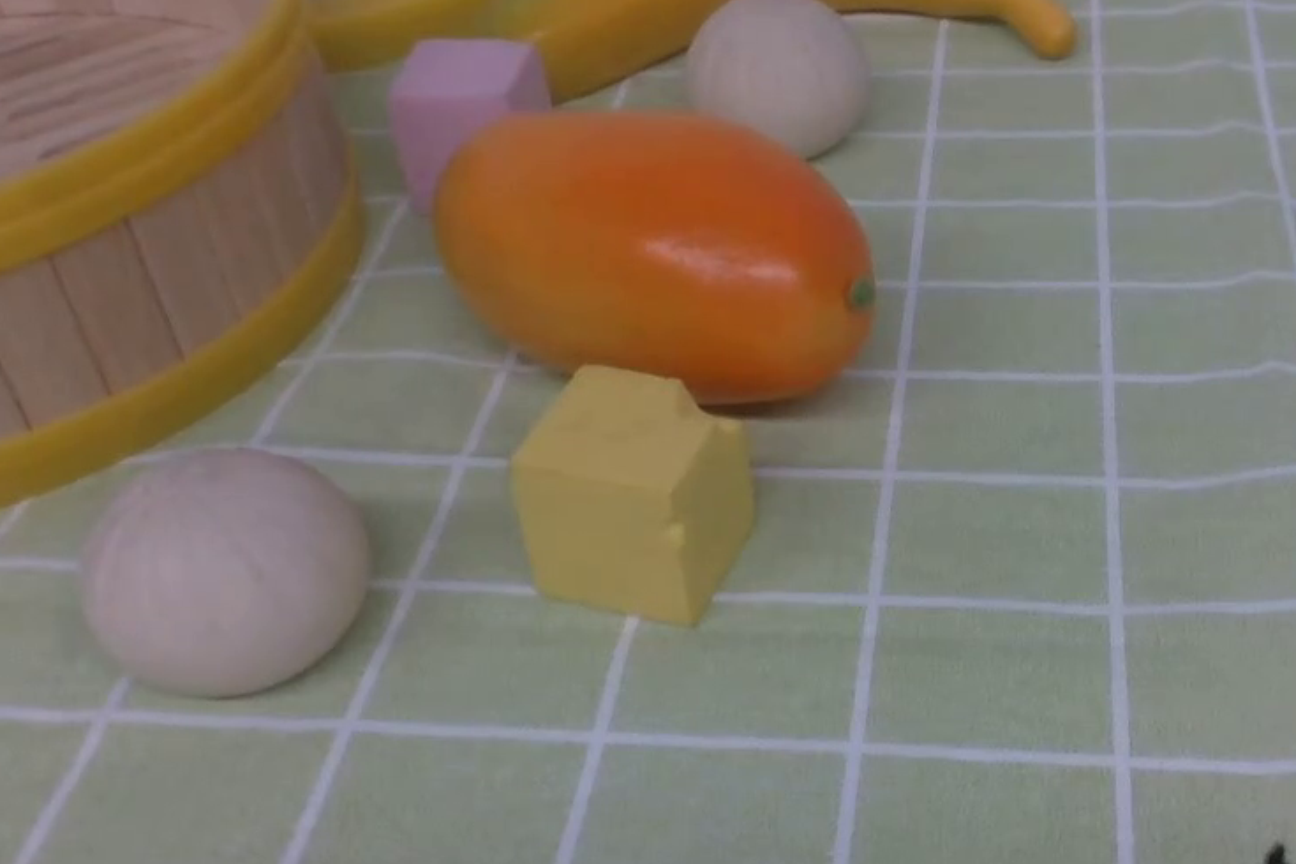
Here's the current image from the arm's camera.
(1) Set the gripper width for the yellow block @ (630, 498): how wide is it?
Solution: Roughly 0.052 meters.
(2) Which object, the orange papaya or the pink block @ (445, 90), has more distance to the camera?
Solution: Farther: the pink block
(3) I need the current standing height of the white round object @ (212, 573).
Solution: I'd say 0.037 meters.
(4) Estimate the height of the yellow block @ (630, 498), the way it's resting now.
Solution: It stands 0.036 meters high.
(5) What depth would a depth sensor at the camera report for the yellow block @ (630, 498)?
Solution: Close to 0.300 meters.
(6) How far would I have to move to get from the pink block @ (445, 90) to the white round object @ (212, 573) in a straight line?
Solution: 0.182 meters
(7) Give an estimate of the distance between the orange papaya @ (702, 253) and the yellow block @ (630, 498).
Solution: Approximately 0.066 meters.
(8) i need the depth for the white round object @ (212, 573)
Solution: It's about 0.294 meters away.
